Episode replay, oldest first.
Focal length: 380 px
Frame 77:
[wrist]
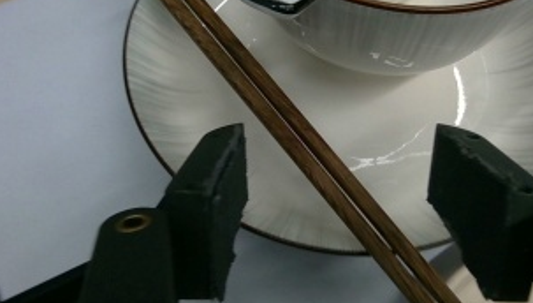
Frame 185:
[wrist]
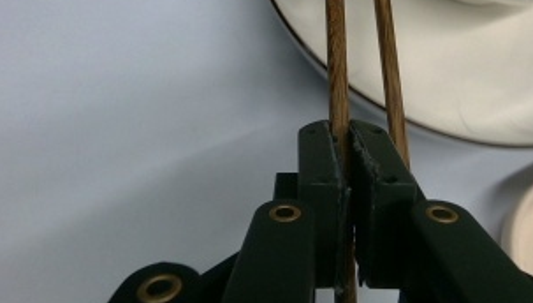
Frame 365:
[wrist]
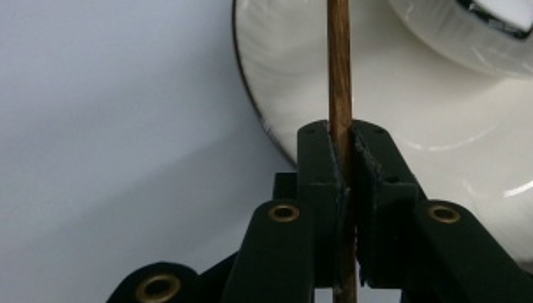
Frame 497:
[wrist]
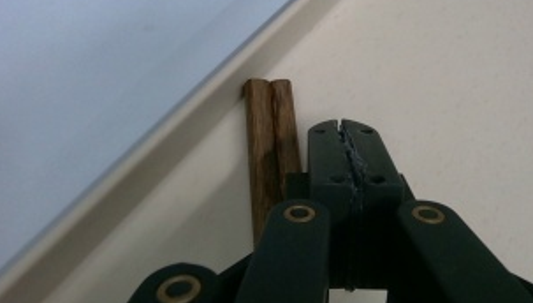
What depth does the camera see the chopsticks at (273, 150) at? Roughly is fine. The chopsticks at (273, 150) has a depth from the camera of 115 mm.
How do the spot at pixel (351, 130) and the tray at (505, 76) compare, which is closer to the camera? From the camera's viewpoint, the closer of the spot at pixel (351, 130) and the tray at (505, 76) is the spot at pixel (351, 130).
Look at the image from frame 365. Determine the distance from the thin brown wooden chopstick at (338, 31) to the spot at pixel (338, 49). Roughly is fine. The spot at pixel (338, 49) lies at a distance from the thin brown wooden chopstick at (338, 31) of about 5 mm.
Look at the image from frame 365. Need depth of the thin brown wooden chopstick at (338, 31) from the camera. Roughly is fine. Seen from the camera, the thin brown wooden chopstick at (338, 31) lies at a depth of 94 mm.
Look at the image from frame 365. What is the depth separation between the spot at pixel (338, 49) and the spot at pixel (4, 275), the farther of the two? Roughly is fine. The front-to-back separation from the spot at pixel (338, 49) back to the spot at pixel (4, 275) is 54 mm.
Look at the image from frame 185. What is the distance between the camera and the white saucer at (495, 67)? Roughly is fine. The white saucer at (495, 67) is at a depth of 160 mm.
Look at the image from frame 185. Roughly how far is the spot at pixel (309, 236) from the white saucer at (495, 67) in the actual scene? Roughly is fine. The spot at pixel (309, 236) and the white saucer at (495, 67) are 144 mm apart.
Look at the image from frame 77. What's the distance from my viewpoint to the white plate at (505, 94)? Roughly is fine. The camera sees the white plate at (505, 94) at a depth of 155 mm.
